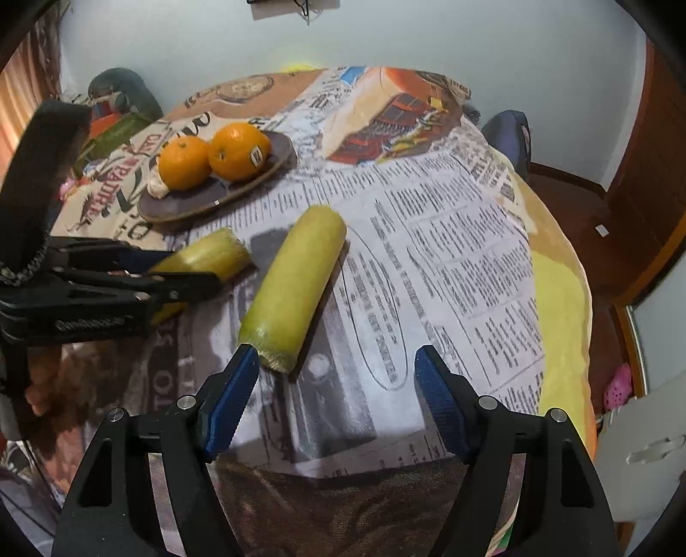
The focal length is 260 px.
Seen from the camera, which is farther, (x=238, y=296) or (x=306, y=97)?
(x=306, y=97)

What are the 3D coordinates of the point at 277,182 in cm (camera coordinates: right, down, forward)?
(-5.6, -9.9, 24.3)

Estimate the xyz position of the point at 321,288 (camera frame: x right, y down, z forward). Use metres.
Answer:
(-0.008, 0.003, 0.158)

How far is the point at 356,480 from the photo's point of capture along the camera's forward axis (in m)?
0.108

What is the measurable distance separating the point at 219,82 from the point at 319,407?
61.28 inches

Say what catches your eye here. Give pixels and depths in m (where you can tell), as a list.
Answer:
- newspaper-print cloth (451, 240): 0.188 m
- plate (185, 206)

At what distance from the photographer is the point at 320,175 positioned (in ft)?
0.803

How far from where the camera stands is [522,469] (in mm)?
90

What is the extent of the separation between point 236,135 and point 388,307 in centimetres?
20.5

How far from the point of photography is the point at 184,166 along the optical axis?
22.3 centimetres

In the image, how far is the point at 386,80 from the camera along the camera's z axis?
1.257ft

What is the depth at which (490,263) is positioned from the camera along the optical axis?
17.2 centimetres

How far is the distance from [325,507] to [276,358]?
3.37 inches

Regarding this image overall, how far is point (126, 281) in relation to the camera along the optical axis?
10.1 cm

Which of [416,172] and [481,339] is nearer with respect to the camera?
[481,339]

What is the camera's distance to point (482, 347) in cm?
13.6

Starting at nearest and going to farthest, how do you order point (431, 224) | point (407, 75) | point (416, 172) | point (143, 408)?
point (143, 408) < point (431, 224) < point (416, 172) < point (407, 75)

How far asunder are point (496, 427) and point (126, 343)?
219 mm
